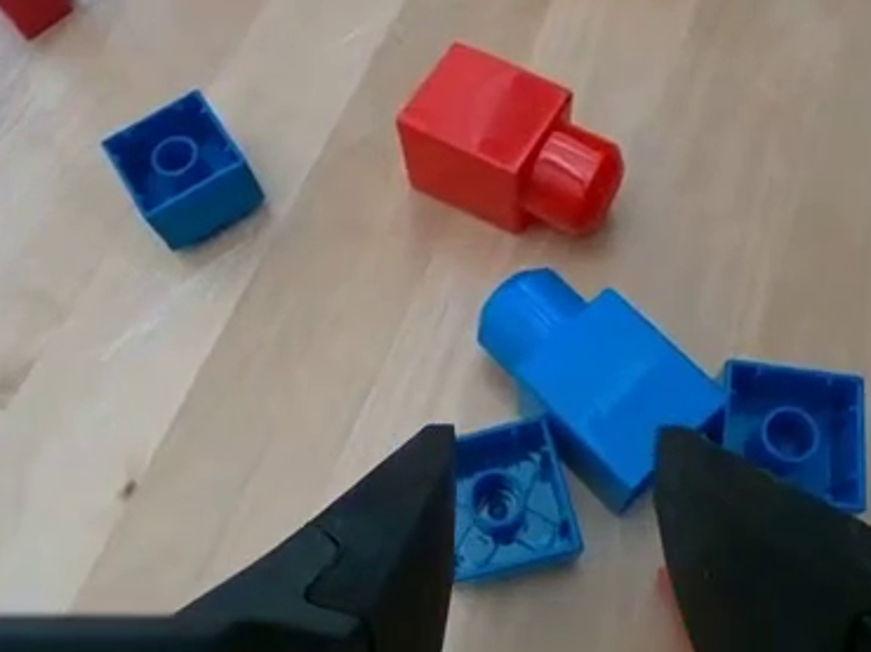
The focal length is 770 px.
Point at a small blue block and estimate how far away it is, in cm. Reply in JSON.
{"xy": [509, 493], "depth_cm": 17.9}
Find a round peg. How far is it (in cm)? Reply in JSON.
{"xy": [592, 377], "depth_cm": 17.2}
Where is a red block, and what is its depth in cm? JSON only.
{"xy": [497, 142], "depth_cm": 19.8}
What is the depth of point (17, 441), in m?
0.206
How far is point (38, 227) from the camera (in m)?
0.232
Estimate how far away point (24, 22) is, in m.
0.257
